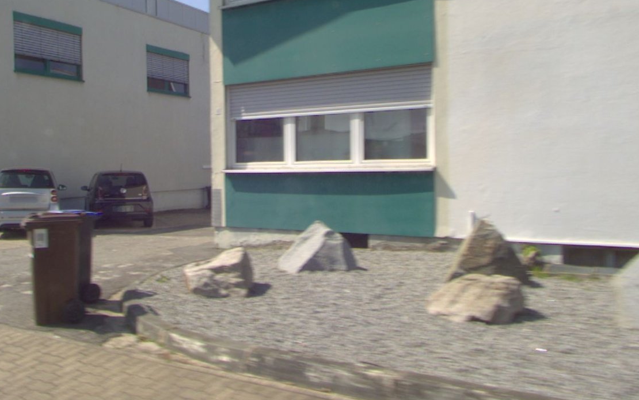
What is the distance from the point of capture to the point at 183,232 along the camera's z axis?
43.6 feet

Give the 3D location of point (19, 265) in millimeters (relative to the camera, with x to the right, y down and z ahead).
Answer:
(-4447, 951, 7973)

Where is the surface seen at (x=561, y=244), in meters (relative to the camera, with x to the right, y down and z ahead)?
(3.01, 0.52, 7.52)

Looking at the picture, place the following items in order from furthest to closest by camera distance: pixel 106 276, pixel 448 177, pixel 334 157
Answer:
pixel 334 157 → pixel 448 177 → pixel 106 276

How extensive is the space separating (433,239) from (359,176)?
137 cm

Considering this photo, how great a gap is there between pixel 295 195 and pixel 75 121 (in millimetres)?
10755

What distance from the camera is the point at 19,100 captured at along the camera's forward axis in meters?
14.9

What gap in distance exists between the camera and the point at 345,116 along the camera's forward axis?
30.2ft

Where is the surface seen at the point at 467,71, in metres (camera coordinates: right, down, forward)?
(1.99, -1.67, 7.88)

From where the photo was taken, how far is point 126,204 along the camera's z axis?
46.2 feet

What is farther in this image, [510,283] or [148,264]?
[148,264]

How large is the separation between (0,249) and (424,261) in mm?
7839

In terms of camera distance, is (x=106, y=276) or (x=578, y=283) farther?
(x=106, y=276)

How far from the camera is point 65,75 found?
19.8 m

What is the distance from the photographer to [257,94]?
30.8 feet

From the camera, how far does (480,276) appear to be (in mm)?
5618

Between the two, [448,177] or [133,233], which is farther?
[133,233]

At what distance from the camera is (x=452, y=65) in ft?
26.0

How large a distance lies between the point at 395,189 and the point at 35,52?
485 inches

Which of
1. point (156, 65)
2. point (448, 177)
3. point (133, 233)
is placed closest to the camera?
point (448, 177)

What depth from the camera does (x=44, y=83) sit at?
1565 cm

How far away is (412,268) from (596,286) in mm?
1937

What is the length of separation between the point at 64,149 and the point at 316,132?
1037 cm
